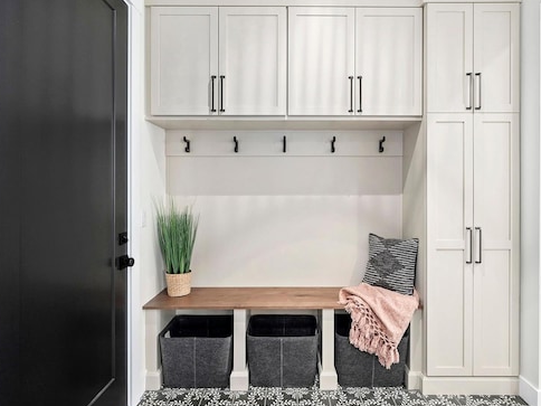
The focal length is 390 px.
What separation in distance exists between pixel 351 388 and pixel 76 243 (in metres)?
1.79

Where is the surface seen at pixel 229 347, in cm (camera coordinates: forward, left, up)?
(246, 25, -88)

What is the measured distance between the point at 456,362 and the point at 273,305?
1160 millimetres

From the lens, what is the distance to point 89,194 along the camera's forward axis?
6.05 ft

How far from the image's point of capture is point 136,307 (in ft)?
7.61

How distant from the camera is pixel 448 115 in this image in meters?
2.31

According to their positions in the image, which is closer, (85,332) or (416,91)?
(85,332)

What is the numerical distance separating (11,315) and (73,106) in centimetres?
85

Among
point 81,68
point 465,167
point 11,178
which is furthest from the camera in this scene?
point 465,167

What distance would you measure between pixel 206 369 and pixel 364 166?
173cm

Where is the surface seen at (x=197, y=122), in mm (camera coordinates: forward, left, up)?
(2545, 468, 519)

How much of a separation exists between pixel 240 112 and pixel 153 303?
1290 millimetres

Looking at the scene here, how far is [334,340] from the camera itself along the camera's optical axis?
2488 millimetres

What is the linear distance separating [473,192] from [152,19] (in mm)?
2219

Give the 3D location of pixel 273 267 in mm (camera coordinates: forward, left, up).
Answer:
(2910, -24, -474)

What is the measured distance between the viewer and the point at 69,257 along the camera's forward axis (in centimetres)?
169

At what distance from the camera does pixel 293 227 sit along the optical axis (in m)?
2.90

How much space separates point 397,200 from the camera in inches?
112

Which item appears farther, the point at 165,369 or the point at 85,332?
the point at 165,369

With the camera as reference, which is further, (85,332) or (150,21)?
(150,21)

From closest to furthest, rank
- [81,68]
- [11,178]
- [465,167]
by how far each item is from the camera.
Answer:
[11,178] < [81,68] < [465,167]

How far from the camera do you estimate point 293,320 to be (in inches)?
112

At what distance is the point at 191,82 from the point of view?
2430mm
